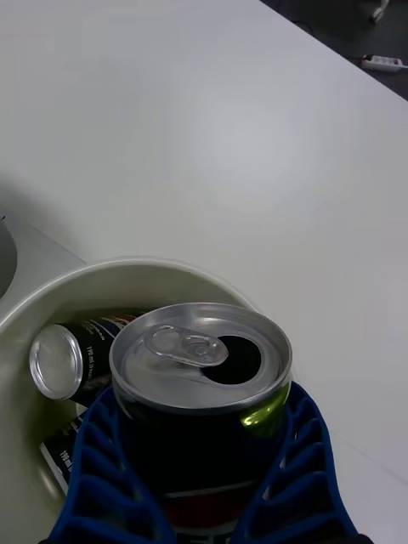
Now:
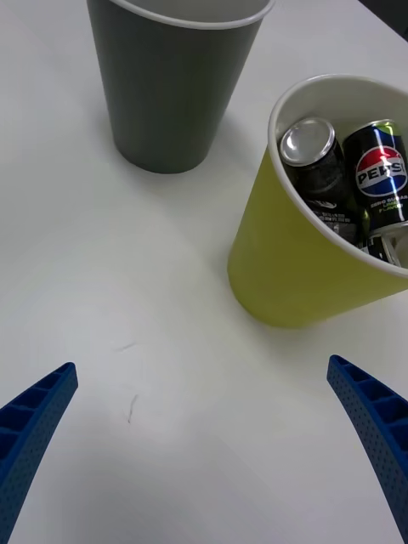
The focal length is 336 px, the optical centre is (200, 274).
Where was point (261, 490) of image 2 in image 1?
out of view
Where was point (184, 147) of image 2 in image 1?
out of view
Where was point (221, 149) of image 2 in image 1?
[32, 250]
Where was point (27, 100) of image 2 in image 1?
out of view
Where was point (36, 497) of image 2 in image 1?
out of view
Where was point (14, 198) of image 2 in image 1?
out of view
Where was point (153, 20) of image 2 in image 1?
out of view
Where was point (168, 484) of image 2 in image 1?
out of view
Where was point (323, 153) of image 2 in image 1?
[75, 386]
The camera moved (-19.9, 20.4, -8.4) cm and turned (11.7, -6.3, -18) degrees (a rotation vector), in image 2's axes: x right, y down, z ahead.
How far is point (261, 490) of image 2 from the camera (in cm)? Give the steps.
In image 1: out of view, so can't triangulate
Estimated depth ~ 35.5 cm
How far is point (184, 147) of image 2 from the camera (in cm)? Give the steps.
In image 1: out of view, so can't triangulate
Estimated depth ~ 45.5 cm
